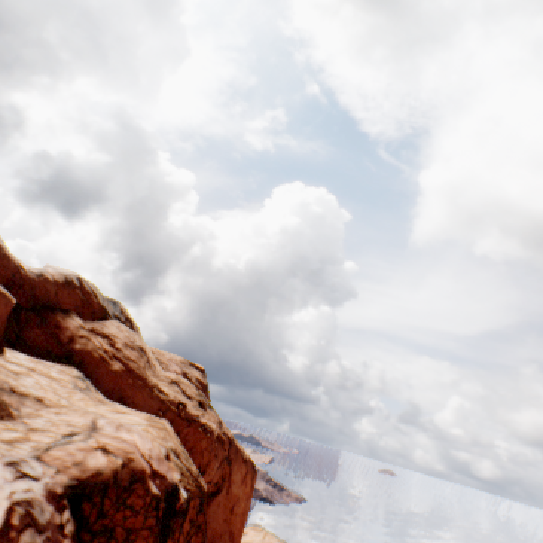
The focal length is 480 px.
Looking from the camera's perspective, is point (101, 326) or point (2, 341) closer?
point (2, 341)

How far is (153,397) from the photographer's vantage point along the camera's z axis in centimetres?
3258

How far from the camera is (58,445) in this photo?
1798 cm

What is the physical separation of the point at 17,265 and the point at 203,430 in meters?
16.0

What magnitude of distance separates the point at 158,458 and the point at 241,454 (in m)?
22.4

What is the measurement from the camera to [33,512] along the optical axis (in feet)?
47.5

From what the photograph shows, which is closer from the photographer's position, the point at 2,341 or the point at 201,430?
the point at 2,341

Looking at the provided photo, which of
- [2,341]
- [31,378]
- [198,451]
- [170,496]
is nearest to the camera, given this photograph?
[170,496]

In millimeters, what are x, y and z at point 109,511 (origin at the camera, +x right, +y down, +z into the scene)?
(-5229, 7476, 16830)

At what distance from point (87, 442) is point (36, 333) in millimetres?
11767

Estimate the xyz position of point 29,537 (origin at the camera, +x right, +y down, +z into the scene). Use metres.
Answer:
(-6.34, 6.76, 13.79)

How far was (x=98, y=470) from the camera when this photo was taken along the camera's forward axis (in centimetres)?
1739

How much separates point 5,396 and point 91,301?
14.7 meters

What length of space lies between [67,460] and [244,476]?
26.9 meters

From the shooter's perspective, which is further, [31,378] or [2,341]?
[2,341]

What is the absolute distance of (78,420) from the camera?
66.4 ft

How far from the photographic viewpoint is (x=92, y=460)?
58.1 feet

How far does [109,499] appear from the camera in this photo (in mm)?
17057

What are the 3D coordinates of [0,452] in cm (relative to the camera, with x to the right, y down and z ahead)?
(-871, 562, 1651)

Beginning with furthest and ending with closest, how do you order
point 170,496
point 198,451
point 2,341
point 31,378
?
point 198,451, point 2,341, point 31,378, point 170,496

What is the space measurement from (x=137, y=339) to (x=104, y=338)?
417 centimetres

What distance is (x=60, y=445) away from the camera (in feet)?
59.1

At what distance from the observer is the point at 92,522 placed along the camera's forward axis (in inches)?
642
